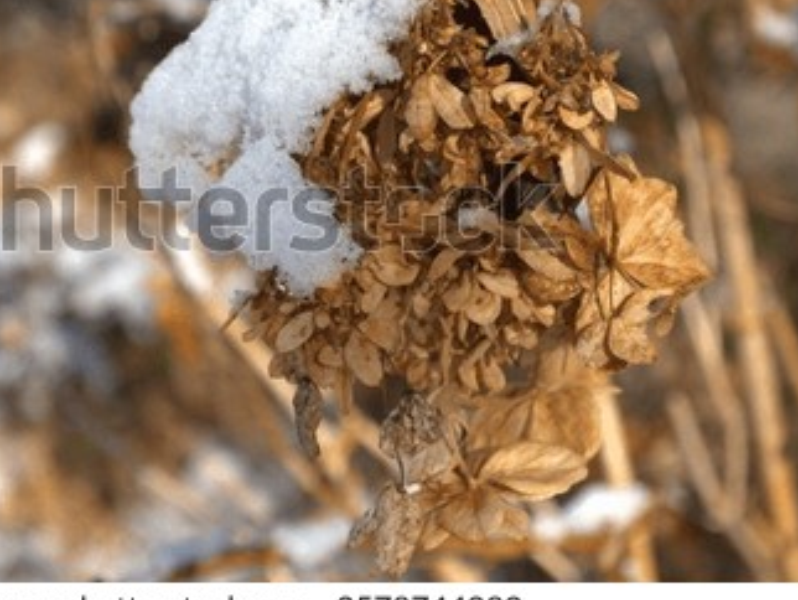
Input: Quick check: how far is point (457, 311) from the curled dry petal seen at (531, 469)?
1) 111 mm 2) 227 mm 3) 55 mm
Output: 3
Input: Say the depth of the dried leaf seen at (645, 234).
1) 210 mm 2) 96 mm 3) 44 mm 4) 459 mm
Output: 4
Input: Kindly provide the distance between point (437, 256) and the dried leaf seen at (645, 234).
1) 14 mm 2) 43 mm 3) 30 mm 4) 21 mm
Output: 2
